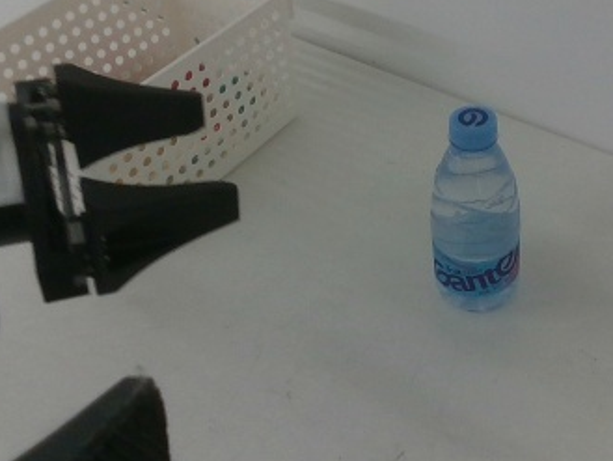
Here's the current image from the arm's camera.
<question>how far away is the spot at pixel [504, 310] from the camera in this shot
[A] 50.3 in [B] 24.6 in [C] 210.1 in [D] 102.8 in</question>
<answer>[B] 24.6 in</answer>
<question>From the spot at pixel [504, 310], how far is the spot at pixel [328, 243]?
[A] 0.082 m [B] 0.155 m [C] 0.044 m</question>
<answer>[B] 0.155 m</answer>
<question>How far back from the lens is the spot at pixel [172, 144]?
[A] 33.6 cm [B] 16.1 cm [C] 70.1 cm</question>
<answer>[C] 70.1 cm</answer>
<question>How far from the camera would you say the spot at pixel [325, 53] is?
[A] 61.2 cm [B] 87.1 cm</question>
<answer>[B] 87.1 cm</answer>
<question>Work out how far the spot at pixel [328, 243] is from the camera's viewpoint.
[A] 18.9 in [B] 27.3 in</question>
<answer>[B] 27.3 in</answer>
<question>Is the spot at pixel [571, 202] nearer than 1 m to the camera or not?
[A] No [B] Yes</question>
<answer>[B] Yes</answer>
